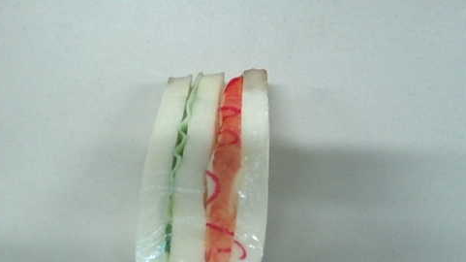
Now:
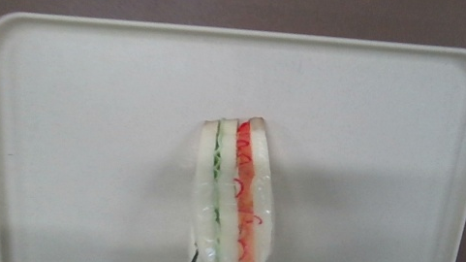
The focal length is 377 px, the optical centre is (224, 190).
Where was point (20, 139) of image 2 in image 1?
out of view
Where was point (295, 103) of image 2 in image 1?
[329, 51]
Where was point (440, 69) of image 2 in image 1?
out of view
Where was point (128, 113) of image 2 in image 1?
[87, 70]
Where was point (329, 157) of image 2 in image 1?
[378, 131]
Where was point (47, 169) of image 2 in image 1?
out of view
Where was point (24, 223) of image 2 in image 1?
out of view
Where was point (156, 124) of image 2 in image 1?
[128, 87]
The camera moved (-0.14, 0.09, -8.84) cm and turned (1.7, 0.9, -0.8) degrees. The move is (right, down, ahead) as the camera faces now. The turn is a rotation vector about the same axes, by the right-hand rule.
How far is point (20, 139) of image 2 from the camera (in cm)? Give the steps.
Same point in image 1: out of view, so can't triangulate
Depth by eye ≈ 29.2 cm
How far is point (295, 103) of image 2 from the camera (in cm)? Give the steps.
Same point in image 1: (329, 51)
Lens distortion: small
With the camera's turn undone = (329, 51) rotated by (-1.7, -0.9, 0.8) degrees = (323, 66)
Parallax in y = 66 − 103 = -37 px
Pixels from centre = 66 − 190 = -124 px
Depth = (focal length × move down − pixels from centre × move ahead) / parallax = (377 × 0.09 − (-124) × (-8.84)) / (-37) = (33.93 − 1096.16) / (-37) = -1062.23 / (-37) = 28.7 cm
